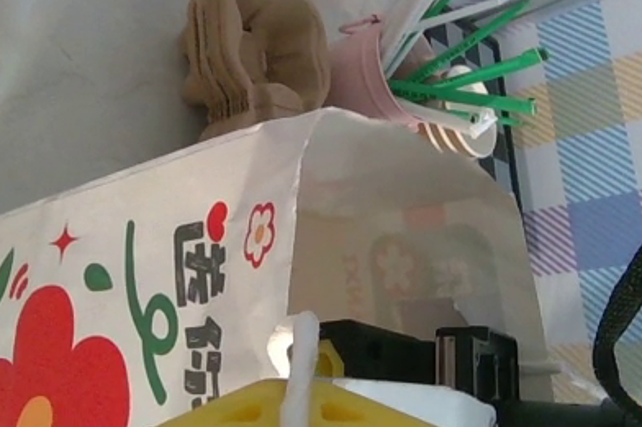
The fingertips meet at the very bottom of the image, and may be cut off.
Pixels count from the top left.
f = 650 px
Q1. Left/right offset of the bag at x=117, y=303 with respect to the end effector, in centimeters? Return JSON. Use signs: + is right.
A1. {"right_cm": -5.4}

Q2. How far forward must the end effector still travel before its fingertips come level with the bag, in centimeters? Return JSON.
A2. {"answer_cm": 9.7}

